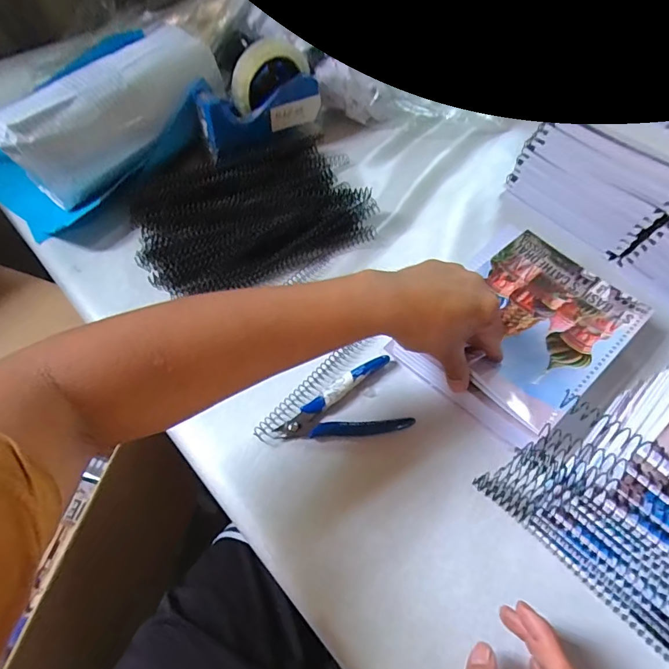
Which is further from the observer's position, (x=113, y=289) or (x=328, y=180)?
(x=328, y=180)

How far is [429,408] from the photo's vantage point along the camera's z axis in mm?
393

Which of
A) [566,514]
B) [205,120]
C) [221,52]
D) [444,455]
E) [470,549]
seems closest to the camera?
[566,514]

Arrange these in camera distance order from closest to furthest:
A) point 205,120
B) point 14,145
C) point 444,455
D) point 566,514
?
point 566,514 → point 444,455 → point 14,145 → point 205,120

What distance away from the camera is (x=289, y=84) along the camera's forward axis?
54.4 cm

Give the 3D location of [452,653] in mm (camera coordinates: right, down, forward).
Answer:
(81, 219, 297)

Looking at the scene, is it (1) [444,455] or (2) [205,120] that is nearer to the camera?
(1) [444,455]

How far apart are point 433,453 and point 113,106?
490 mm

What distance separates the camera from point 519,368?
0.38 meters

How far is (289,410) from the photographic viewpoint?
387 mm

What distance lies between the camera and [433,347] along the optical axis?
0.32 m

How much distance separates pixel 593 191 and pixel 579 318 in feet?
0.53

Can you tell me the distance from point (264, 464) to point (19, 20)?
961 millimetres

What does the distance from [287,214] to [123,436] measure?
32.7 centimetres

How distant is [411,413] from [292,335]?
0.590 feet

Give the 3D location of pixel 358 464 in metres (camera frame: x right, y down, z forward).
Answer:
(0.020, 0.109, 0.363)

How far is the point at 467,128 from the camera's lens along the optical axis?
0.63m

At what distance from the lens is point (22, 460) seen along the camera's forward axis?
176 millimetres

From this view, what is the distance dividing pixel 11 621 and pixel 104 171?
0.45 metres

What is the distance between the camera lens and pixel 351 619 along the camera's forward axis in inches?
12.15

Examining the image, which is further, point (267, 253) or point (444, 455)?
point (267, 253)

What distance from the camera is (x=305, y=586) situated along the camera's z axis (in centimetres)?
32.2

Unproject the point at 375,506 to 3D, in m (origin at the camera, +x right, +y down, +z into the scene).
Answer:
(0.033, 0.139, 0.348)
